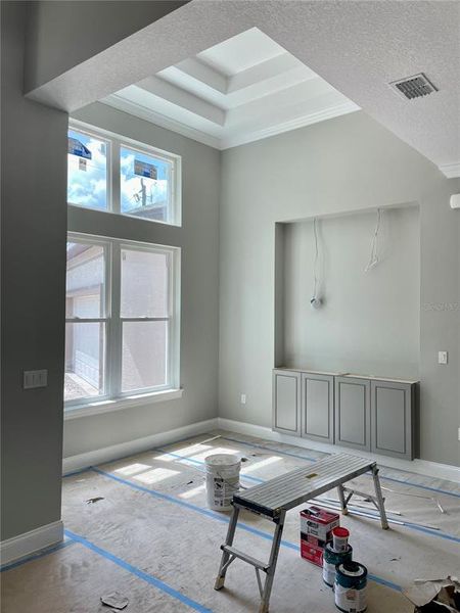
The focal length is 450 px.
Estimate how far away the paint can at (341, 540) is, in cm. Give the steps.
Endpoints: (340, 526), (340, 552)
Real size ~ 13.8 cm
Apparent size = 552 - 526 = 26 px
Distance from the camera = focal length * real size / apparent size = 450 * 13.8 / 26 = 238.8 cm
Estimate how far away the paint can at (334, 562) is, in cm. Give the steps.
Endpoints: (329, 542), (326, 585)
Real size ~ 23.2 cm
Apparent size = sqrt((329 - 326)**2 + (585 - 542)**2) = 43 px
Distance from the camera = focal length * real size / apparent size = 450 * 23.2 / 43 = 242.8 cm
